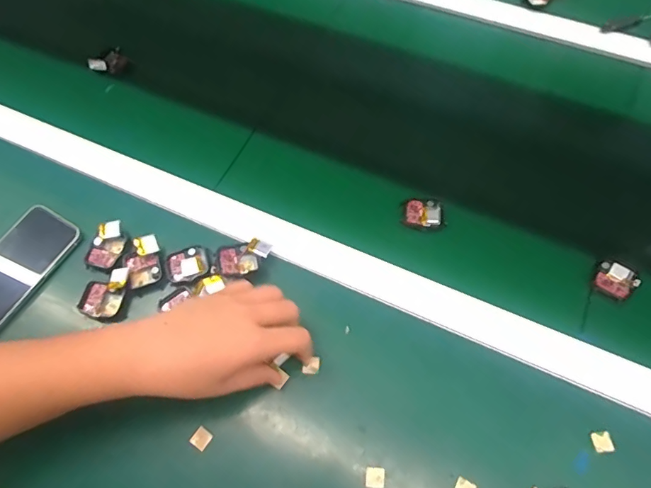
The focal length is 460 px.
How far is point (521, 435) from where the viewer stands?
1.314 ft

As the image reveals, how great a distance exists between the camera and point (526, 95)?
0.664m

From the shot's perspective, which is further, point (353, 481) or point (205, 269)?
point (205, 269)

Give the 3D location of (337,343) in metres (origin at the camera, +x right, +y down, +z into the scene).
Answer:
(0.011, 0.096, 0.440)

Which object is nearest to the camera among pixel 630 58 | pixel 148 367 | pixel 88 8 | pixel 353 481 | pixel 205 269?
pixel 148 367

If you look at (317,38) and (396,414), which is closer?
(396,414)

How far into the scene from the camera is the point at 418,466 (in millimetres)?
396

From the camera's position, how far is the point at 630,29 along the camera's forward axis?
0.625 m

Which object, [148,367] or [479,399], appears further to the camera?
[479,399]

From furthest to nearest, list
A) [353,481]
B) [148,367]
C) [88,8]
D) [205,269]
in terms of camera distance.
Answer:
[88,8], [205,269], [353,481], [148,367]

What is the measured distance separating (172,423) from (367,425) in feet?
0.575

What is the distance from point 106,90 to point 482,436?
61.7 centimetres

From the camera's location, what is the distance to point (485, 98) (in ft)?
2.216

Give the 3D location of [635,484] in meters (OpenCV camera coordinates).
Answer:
(0.263, 0.204, 0.395)

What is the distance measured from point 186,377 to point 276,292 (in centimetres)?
9.9

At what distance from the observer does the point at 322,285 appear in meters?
0.458

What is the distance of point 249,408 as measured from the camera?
1.366ft

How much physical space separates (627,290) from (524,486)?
0.215 meters

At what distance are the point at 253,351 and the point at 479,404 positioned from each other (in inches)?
8.29

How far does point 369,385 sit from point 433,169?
0.422m

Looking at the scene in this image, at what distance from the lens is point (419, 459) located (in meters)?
0.399

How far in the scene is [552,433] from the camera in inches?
15.91

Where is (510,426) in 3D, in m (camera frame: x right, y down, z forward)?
(0.161, 0.159, 0.404)
